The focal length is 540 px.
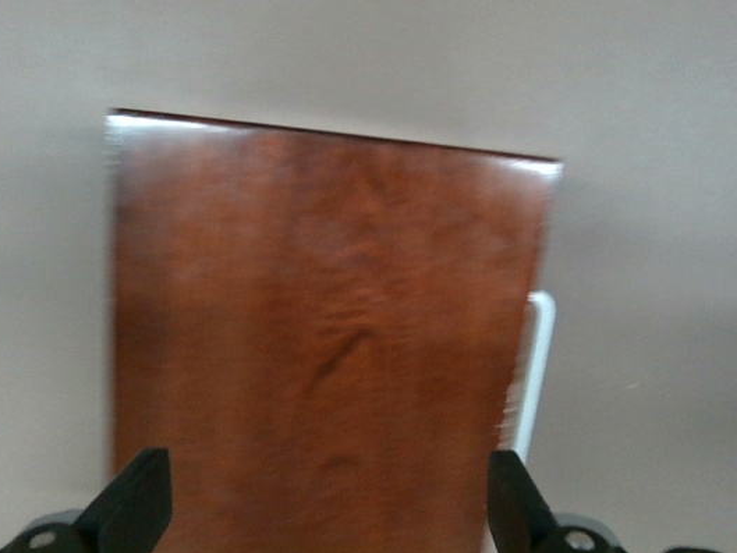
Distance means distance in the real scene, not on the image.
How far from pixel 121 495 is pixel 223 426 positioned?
0.750ft

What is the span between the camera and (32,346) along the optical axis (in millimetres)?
551

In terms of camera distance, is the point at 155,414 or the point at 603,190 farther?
the point at 603,190

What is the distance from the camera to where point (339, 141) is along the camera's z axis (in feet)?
1.001

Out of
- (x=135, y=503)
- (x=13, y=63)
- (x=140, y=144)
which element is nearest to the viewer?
(x=135, y=503)

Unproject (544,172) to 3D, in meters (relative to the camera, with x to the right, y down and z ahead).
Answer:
(0.102, -0.061, 0.315)

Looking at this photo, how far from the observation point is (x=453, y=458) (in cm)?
35.2

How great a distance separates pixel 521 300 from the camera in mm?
330

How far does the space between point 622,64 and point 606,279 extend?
0.206 meters

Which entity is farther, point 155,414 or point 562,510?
point 562,510

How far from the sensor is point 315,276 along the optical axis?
32.2cm

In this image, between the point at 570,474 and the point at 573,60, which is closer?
the point at 573,60

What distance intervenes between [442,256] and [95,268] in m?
0.382

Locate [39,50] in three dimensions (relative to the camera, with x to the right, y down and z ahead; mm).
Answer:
(-302, -207, 487)

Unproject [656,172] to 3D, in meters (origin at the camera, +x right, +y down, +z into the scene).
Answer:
(0.282, -0.102, 0.527)

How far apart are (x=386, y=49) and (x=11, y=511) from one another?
63.4cm

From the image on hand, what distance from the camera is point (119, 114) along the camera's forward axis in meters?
0.300

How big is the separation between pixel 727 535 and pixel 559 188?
17.92 inches

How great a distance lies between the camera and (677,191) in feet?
1.744

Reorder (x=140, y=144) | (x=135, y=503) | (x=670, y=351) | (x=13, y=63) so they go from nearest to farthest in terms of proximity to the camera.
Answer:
(x=135, y=503)
(x=140, y=144)
(x=13, y=63)
(x=670, y=351)

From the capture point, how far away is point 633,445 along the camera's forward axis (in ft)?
1.940

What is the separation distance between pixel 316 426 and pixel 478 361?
0.110 meters

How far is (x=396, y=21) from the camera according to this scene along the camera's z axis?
1.604 ft
